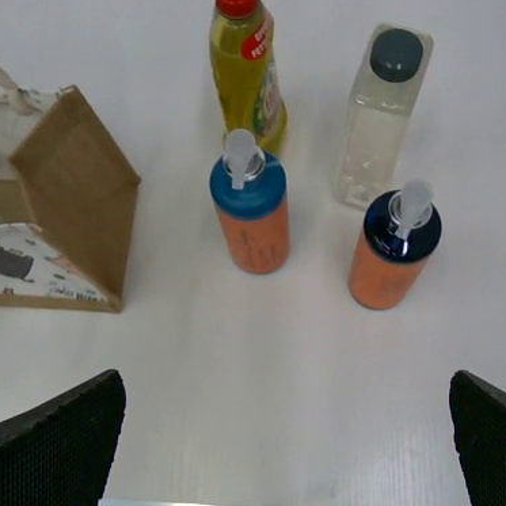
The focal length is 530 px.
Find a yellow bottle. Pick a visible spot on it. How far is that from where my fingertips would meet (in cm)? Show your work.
Where the fingertips would meet: at (283, 376), depth ≈ 14.9 cm
Yellow bottle: at (240, 31), depth ≈ 37.6 cm
Forward = object depth − fingertip depth = 37.6 − 14.9 = 22.7 cm
Right of the fingertips ≈ -3.6 cm
Down from the fingertips ≈ -21.4 cm
Straight-line distance = √(forward² + right² + down²) = √(22.7² + (-3.6)² + (-21.4)²) = 31.4 cm
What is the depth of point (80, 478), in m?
0.12
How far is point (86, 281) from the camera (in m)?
0.44
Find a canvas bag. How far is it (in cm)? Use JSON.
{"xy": [27, 205], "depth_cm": 35.7}
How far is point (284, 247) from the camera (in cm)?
46.8
